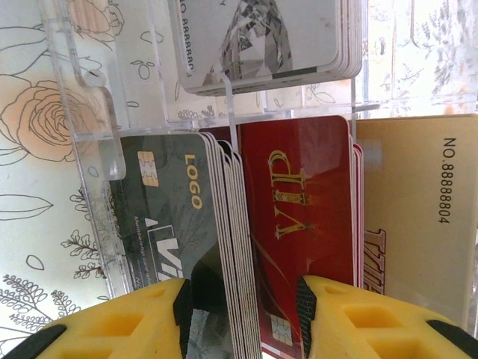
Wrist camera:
- To line the hand up with the credit cards at pixel (299,194), how far left or right, and how far up or down? A rough figure will do. Don't use digits.
- right by sixteen millimetres / up by thirty-one millimetres
- How much reach is still needed along the approach axis to get level with the credit cards at pixel (299,194)? A rough figure will do. Don't use digits.
- six millimetres
